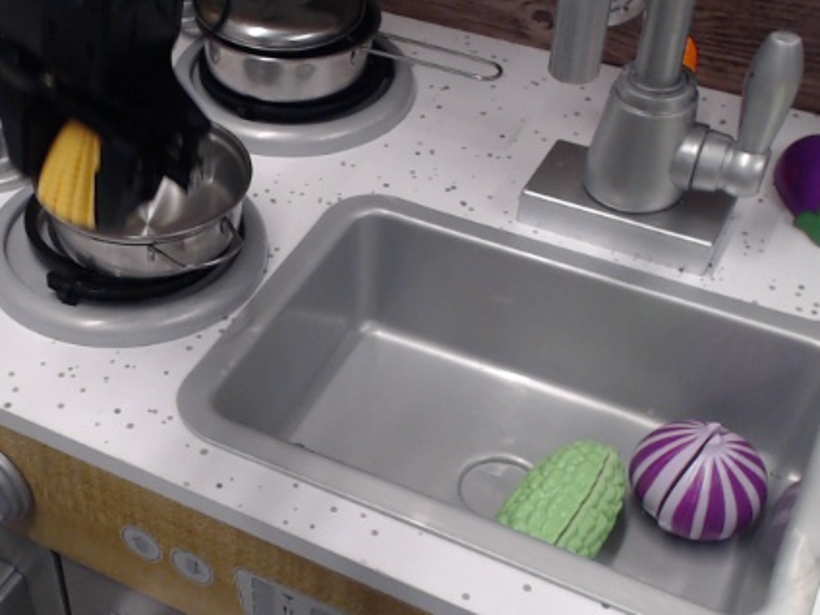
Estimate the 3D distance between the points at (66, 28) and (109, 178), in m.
0.06
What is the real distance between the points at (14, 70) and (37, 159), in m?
0.05
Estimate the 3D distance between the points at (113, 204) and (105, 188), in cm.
0.7
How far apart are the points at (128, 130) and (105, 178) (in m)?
0.02
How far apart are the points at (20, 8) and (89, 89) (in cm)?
4.5
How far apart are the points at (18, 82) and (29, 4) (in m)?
0.03
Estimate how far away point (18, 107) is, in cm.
43.6
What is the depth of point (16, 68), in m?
0.43
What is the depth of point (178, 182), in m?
0.42
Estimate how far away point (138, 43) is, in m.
0.41
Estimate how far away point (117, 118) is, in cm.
42.6
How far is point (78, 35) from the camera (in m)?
0.39
